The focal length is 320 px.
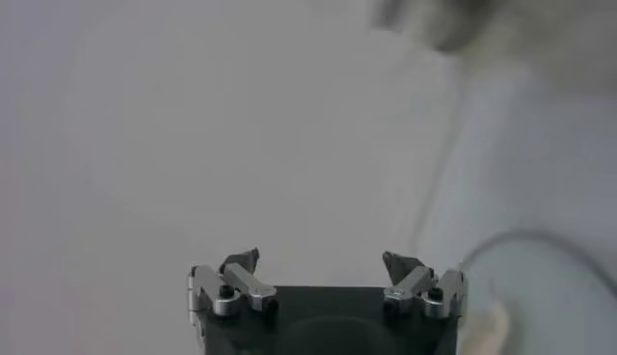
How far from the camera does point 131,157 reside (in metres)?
0.647

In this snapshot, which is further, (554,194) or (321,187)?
(321,187)

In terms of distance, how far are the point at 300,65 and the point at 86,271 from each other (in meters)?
0.624

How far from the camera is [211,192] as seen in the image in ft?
2.109

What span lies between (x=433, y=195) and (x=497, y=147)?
18.3 cm

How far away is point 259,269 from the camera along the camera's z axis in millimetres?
650

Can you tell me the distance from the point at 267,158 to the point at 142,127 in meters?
0.267

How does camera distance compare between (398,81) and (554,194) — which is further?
(398,81)

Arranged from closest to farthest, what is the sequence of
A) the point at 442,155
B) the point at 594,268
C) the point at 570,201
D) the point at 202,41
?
the point at 594,268, the point at 570,201, the point at 442,155, the point at 202,41

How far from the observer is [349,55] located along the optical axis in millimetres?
604

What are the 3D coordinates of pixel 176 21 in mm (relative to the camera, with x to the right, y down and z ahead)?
(-265, -312, 626)

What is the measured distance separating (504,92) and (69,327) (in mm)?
932

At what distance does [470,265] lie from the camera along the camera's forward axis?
391 millimetres

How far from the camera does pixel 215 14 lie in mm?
616

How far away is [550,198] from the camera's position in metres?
0.293

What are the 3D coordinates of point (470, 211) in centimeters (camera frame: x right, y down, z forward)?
(21.9, 4.5, 42.9)

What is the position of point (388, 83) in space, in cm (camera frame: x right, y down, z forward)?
(15.1, -18.2, 60.5)

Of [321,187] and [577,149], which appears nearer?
[577,149]

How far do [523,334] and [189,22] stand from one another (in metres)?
0.709

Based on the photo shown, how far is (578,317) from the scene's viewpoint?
238 mm

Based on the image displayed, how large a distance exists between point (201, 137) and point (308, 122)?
219mm

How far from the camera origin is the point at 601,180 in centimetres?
24.8

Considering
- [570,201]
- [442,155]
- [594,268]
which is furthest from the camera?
[442,155]
